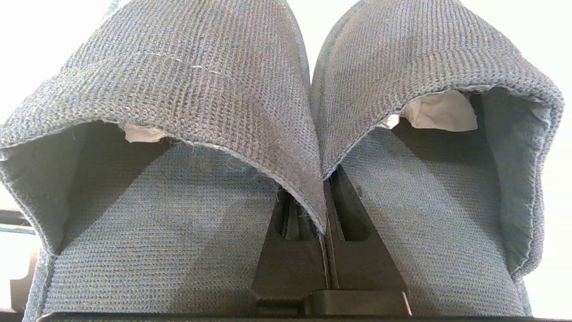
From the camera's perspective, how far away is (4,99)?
1.585 ft

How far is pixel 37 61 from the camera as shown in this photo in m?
0.476

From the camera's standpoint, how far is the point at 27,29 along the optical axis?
46.5cm

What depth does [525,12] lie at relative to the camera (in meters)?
0.477

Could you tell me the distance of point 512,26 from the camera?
48.1cm

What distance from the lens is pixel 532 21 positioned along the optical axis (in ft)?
1.568

